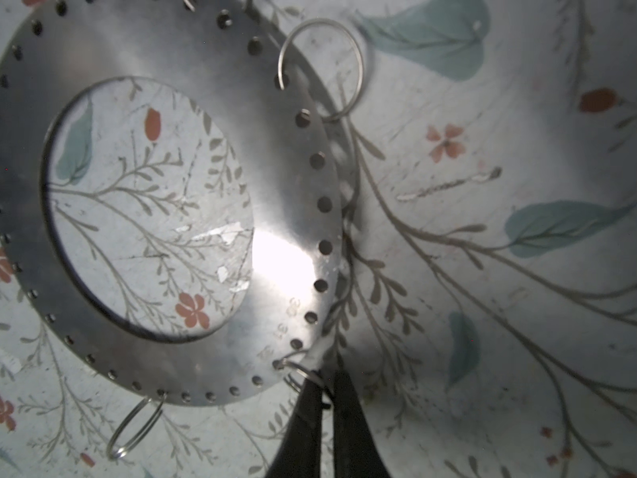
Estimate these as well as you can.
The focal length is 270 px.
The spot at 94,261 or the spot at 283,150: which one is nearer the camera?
the spot at 283,150
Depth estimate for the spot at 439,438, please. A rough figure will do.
10 cm
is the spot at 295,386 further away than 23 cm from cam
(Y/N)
N
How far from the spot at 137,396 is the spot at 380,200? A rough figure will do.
13 cm
